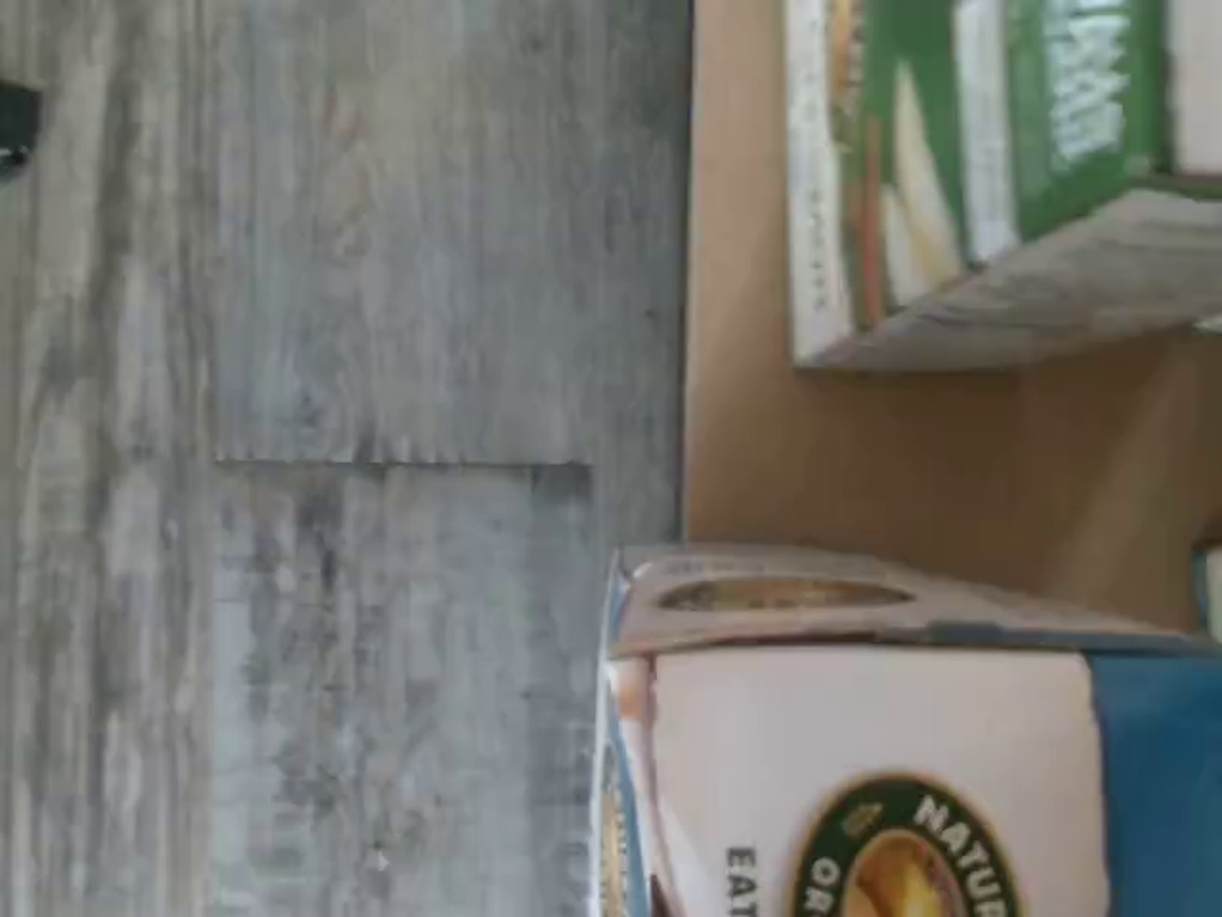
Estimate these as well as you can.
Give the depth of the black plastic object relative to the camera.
The scene depth at the black plastic object is 16.0 in.
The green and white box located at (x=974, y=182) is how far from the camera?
The camera is separated from the green and white box located at (x=974, y=182) by 6.6 in.
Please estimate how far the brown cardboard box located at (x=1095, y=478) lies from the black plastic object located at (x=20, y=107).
A string stretched from the brown cardboard box located at (x=1095, y=478) to the black plastic object located at (x=20, y=107) would measure 14.8 in.
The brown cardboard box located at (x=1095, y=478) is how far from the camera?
The brown cardboard box located at (x=1095, y=478) sits 12.8 in from the camera.
